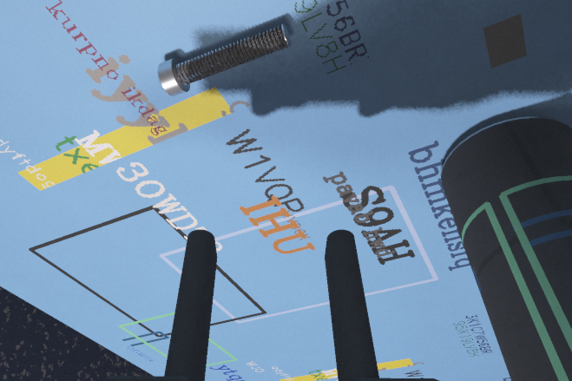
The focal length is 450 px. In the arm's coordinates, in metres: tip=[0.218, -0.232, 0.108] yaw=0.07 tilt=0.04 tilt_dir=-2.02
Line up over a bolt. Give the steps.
Bolt: at (220, 60)
Going straight down, the gripper lands at: (273, 116)
Offset right in the picture ≈ -0.017 m
Offset up in the picture ≈ 0.030 m
Picture right, in the arm's axes = (cos(yaw), sin(yaw)) = (cos(0.07), sin(0.07)) = (0.998, 0.070)
Picture up, in the arm's axes = (-sin(yaw), cos(yaw)) = (-0.070, 0.998)
Move = offset right * picture right + offset up * picture up = -0.017 * (0.998, 0.070) + 0.030 * (-0.070, 0.998) = (-0.019, 0.029) m
Goal = tip + move = (0.218, -0.232) + (-0.019, 0.029) = (0.199, -0.203) m
Length of the move = sqrt((-0.019)^2 + 0.029^2) = 0.035 m
Lined up already (within 0.02 m)? 0.035 >= 0.02, so no
